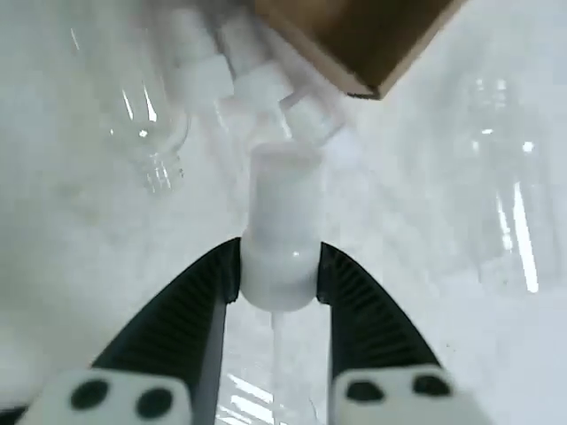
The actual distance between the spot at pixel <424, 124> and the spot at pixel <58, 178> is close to 20.3 cm.
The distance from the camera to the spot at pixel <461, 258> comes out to 26.7 cm.
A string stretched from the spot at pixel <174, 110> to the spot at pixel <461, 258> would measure 20.2 cm.
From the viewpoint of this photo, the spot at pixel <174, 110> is 20.8 cm away.
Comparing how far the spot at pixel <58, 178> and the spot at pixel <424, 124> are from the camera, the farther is the spot at pixel <424, 124>.
